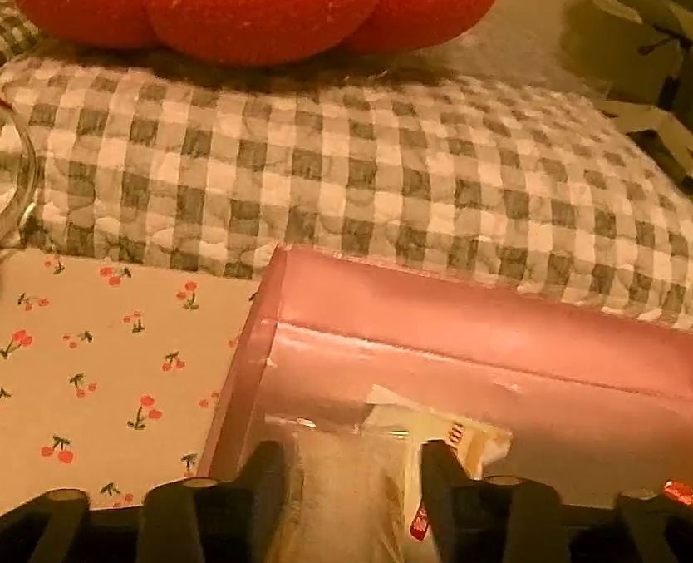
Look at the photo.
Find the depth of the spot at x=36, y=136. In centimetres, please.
30 centimetres
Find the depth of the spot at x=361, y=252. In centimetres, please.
34 centimetres
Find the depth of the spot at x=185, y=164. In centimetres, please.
32 centimetres
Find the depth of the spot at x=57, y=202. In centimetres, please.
31 centimetres
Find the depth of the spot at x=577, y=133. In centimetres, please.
42 centimetres
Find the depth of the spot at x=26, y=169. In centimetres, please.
30 centimetres
